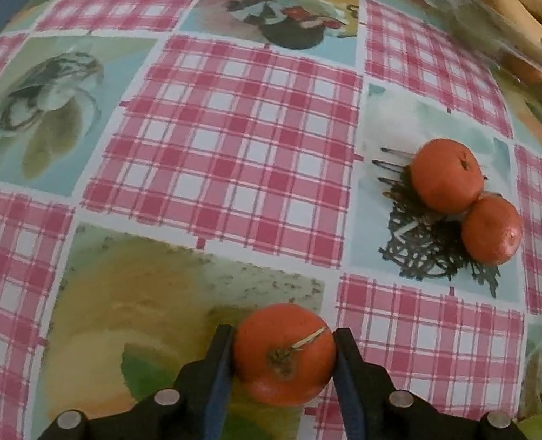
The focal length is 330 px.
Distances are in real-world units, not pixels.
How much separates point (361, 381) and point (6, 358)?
0.475 feet

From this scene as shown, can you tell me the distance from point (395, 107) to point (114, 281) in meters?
0.17

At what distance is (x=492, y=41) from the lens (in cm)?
20.5

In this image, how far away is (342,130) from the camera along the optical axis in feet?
0.56

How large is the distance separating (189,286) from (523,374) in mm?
187

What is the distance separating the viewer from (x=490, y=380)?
0.430ft

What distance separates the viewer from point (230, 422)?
11.0 centimetres

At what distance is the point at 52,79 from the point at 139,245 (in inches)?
5.10

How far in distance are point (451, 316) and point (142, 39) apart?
0.774ft

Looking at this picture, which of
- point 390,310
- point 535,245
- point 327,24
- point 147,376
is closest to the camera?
point 147,376

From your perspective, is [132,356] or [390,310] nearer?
[132,356]

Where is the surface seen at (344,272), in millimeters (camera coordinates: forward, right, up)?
(141, 32, -23)

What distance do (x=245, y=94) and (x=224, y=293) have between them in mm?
105

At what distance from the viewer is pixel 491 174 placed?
0.586 ft

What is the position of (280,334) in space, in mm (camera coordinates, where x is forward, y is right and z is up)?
(98, 3, -35)

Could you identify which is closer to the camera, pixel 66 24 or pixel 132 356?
pixel 132 356

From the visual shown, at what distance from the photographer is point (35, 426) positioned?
94 millimetres

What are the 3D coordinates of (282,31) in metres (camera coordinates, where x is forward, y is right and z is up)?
(0.190, 0.007, 0.123)

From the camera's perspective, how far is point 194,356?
0.390 feet

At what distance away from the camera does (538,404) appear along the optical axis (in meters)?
0.13

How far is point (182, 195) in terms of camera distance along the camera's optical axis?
0.14 meters

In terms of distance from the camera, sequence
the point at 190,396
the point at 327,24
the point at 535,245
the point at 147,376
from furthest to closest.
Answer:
the point at 327,24, the point at 535,245, the point at 147,376, the point at 190,396

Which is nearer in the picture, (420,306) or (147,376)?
(147,376)
